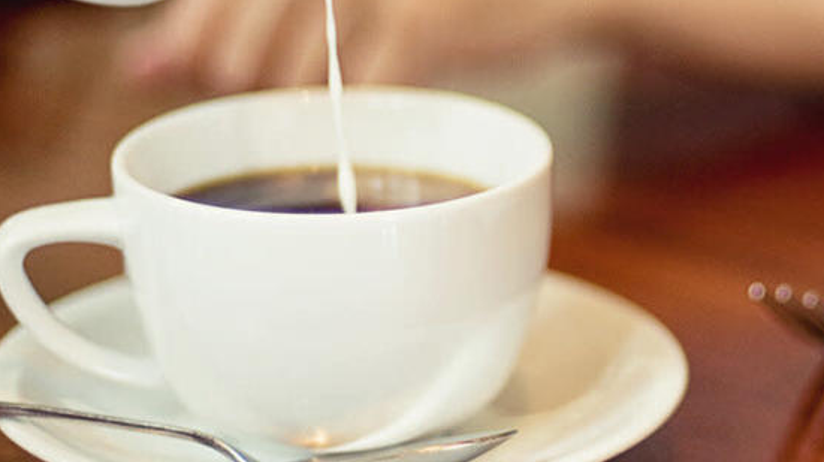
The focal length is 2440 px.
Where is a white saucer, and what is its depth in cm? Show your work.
Pixel: (546, 399)
Edge pixels: (5, 434), (679, 399)
Span in the image = sqrt((679 - 5)^2 + (434 - 399)^2) = 675 px
Real span: about 13.7 cm
Distance = focal length * real span / span in the image = 2440 * 13.7 / 675 = 49.5 cm
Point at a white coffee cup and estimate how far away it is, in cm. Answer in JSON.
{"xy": [310, 272], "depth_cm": 46.1}
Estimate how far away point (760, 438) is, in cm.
51.7
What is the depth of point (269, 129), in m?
0.535
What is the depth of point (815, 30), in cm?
81.4
